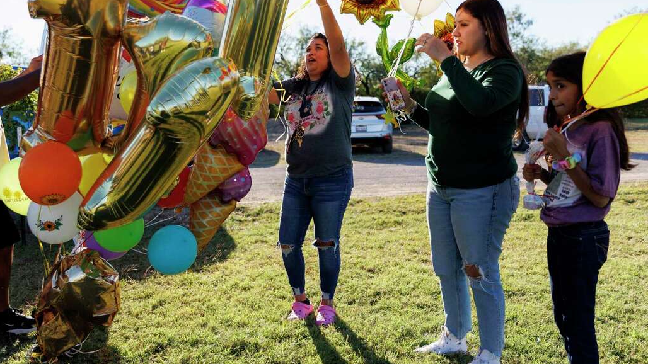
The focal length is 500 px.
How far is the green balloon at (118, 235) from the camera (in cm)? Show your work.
Edges: (94, 239), (144, 223)
Physical size ≈ 22.2 cm
Size in pixels = sqrt((144 - 94)^2 + (239 - 223)^2) = 52 px
Depth = focal length * physical size / size in pixels = 500 * 22.2 / 52 = 213.5 cm
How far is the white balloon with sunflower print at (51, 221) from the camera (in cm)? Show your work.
Edges: (26, 218), (77, 218)
Physical size ≈ 21.6 cm
Size in pixels = 77 - 26 = 51 px
Depth = focal length * physical size / size in pixels = 500 * 21.6 / 51 = 211.8 cm
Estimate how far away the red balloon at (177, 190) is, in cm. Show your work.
Edges: (190, 168), (160, 207)
Physical size ≈ 21.9 cm
Size in pixels = sqrt((190 - 160)^2 + (207 - 168)^2) = 49 px
Depth = focal length * physical size / size in pixels = 500 * 21.9 / 49 = 223.5 cm
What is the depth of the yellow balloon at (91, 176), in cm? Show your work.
Edges: (111, 154), (82, 195)
Physical size ≈ 21.5 cm
Size in pixels = sqrt((111 - 82)^2 + (195 - 154)^2) = 50 px
Depth = focal length * physical size / size in pixels = 500 * 21.5 / 50 = 215.0 cm
